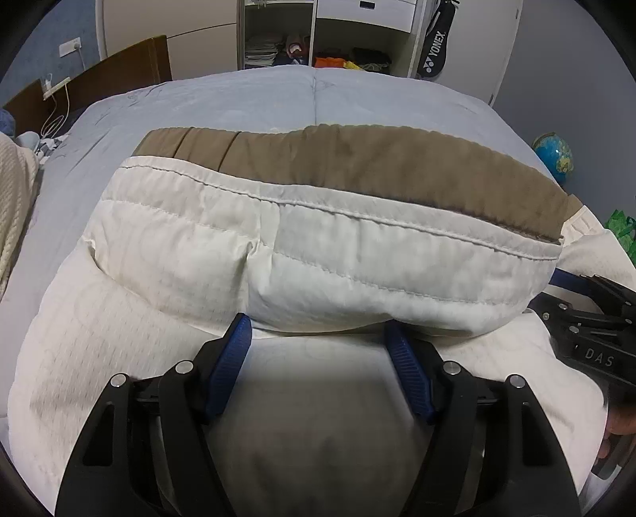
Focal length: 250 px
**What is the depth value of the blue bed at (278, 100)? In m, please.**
About 0.389 m.

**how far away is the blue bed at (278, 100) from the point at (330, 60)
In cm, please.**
About 108.5 cm.

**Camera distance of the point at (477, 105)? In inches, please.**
About 20.8 in.

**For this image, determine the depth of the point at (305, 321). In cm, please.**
About 10.7 cm.

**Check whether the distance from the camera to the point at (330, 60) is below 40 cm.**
No.

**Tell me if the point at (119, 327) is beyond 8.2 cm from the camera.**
Yes.

